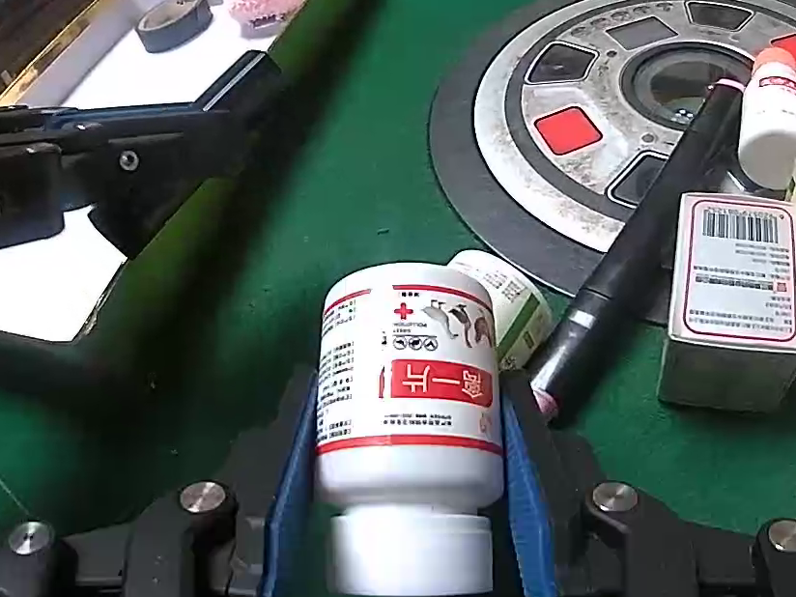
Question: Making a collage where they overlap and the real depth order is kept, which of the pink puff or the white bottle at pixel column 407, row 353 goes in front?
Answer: the white bottle

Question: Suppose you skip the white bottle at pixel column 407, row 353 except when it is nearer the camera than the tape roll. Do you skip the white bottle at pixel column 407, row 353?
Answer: no

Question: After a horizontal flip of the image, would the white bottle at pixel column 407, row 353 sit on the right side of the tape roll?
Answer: no

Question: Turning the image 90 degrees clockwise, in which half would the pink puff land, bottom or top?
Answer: top

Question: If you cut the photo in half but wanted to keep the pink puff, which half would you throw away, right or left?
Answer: right

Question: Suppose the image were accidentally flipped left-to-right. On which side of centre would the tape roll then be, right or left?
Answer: right

